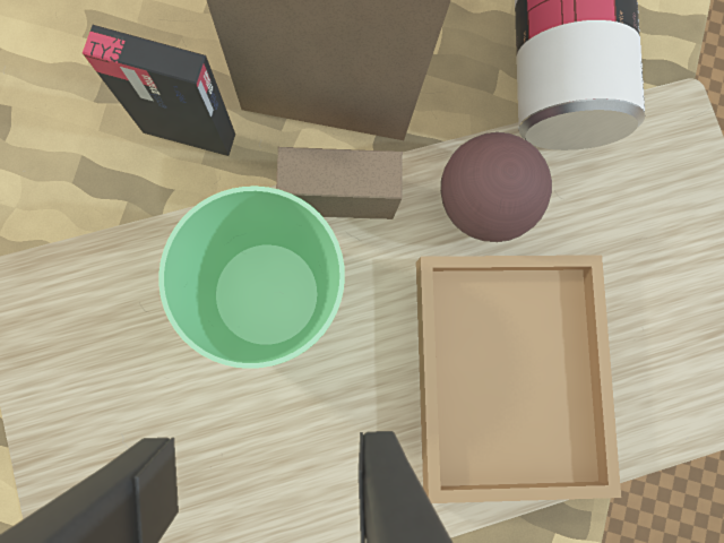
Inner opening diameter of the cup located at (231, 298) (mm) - 89 mm
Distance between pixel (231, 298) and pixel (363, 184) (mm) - 112 mm
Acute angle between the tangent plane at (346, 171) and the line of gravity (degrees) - 90 degrees
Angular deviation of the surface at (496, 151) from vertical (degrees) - 63 degrees
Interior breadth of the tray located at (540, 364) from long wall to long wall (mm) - 100 mm
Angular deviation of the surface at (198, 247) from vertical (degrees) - 9 degrees
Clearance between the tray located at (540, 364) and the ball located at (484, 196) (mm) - 9 mm
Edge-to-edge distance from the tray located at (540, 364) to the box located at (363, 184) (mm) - 32 mm
